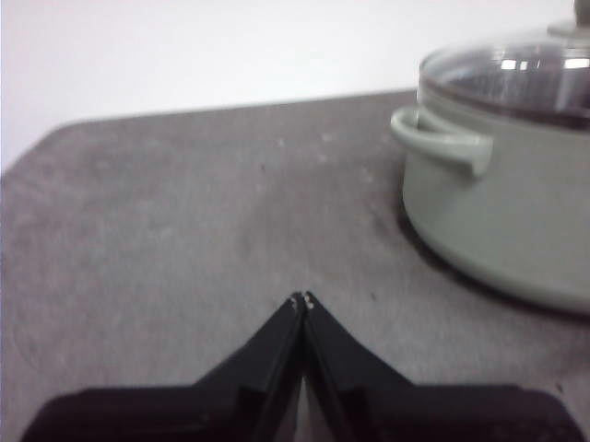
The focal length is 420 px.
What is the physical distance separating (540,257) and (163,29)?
64.5 cm

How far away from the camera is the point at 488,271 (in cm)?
27.8

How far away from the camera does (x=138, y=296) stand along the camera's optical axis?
323mm

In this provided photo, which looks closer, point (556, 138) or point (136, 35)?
point (556, 138)

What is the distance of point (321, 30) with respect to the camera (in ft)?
2.34

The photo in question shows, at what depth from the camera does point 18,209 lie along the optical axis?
17.91 inches

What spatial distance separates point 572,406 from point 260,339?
8.44 inches

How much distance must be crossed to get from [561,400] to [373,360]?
0.664ft

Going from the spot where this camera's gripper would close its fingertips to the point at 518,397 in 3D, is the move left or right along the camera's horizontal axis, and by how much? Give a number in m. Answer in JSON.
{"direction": "right", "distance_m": 0.029}

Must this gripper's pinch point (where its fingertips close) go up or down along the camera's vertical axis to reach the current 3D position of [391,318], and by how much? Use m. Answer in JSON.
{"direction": "down", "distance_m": 0.040}

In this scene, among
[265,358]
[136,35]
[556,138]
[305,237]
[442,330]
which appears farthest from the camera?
[136,35]

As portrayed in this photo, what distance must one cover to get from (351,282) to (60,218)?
310mm

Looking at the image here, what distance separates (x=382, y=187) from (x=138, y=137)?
388 mm

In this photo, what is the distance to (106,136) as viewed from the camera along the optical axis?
641 mm

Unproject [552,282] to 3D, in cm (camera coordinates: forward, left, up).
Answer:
(25.1, -14.9, -3.6)

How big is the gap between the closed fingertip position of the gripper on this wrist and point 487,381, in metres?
0.17

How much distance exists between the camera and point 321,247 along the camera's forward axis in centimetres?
36.5

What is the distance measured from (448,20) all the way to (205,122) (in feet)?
1.52

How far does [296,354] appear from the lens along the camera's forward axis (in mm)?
109

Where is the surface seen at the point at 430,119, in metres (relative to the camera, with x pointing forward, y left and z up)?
(0.280, -0.086, 0.068)

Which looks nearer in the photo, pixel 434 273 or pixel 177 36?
pixel 434 273

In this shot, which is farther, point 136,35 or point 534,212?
point 136,35

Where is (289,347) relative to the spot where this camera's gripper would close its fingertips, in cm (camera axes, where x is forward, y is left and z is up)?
(-3.4, 0.3, -0.3)

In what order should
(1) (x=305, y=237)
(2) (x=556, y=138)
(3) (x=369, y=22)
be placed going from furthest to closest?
(3) (x=369, y=22) > (1) (x=305, y=237) > (2) (x=556, y=138)

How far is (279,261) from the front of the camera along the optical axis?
0.35 m

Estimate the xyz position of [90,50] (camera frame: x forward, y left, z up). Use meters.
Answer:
(0.665, 0.334, 0.271)

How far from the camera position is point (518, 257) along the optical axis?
25.7 cm
